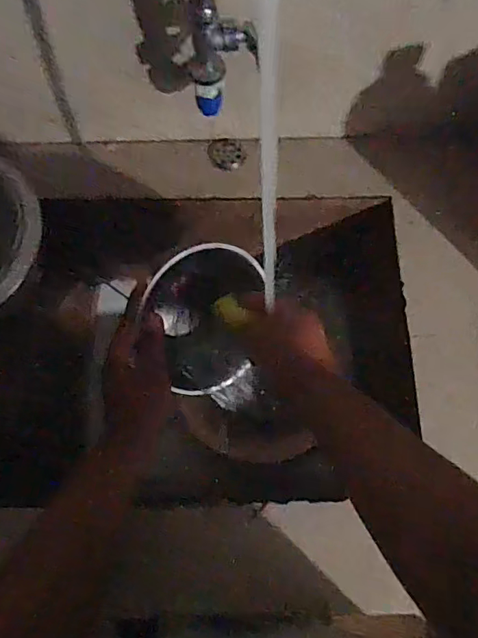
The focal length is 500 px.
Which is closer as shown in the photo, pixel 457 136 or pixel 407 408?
pixel 407 408

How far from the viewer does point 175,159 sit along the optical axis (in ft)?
2.273

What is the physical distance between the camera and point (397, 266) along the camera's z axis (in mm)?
638

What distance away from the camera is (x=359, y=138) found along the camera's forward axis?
0.671m

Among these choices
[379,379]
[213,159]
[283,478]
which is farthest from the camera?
[213,159]

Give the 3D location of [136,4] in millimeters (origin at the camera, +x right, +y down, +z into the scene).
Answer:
(-105, -324, 542)

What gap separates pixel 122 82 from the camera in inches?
24.30

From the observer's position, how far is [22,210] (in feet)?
1.852

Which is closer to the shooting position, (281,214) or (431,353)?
(431,353)

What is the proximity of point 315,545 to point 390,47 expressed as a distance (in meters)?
0.574

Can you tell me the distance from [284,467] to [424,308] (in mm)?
262

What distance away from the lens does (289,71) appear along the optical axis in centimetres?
62.2

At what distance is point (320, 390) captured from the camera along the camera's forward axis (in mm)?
597

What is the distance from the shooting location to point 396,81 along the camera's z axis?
62.1 centimetres

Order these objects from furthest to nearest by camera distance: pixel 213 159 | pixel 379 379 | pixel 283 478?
pixel 213 159, pixel 379 379, pixel 283 478

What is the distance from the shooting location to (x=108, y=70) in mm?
609

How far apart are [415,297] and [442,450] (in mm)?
189

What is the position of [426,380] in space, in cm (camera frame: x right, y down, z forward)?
(22.1, 7.3, 57.9)

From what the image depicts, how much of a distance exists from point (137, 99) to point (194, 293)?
0.808ft

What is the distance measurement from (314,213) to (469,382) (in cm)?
28.9

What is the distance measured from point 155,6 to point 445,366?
50.7 cm

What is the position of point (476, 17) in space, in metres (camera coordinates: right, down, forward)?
(0.263, -0.332, 0.559)

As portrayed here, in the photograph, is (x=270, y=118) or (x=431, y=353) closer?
(x=431, y=353)
